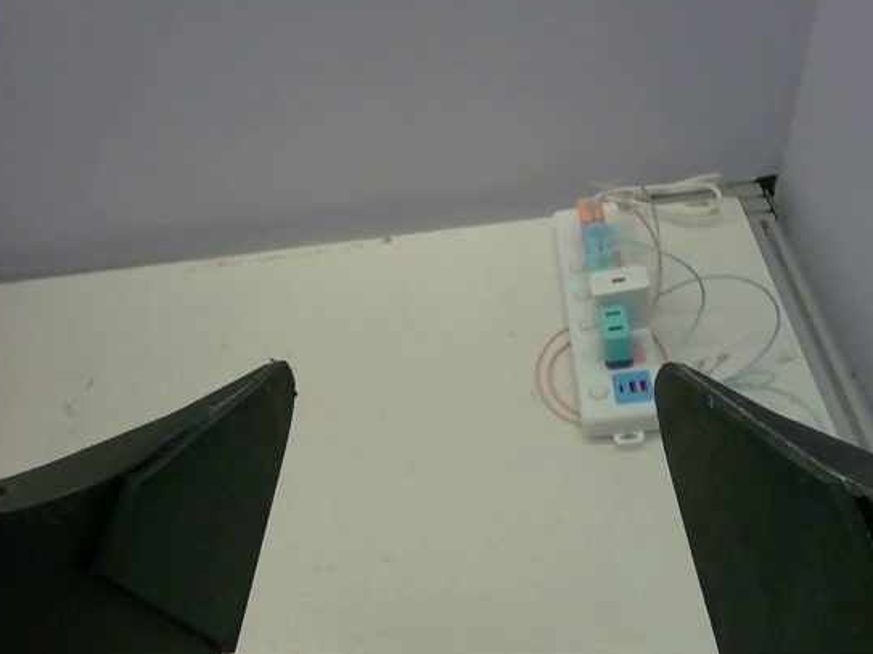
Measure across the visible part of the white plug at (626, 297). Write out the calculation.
Physical size: about 4.9 cm
Edges: (597, 300), (650, 296)
Size in pixels = sqrt((650 - 597)^2 + (300 - 296)^2) = 53 px
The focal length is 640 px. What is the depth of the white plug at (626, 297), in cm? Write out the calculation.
Depth = focal length * physical size / size in pixels = 640 * 4.9 / 53 = 59.2 cm
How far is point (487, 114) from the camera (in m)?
0.744
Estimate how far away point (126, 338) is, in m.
0.781
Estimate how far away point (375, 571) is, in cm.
53.4
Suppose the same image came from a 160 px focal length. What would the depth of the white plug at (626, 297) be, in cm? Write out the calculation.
Depth = focal length * physical size / size in pixels = 160 * 4.9 / 53 = 14.8 cm
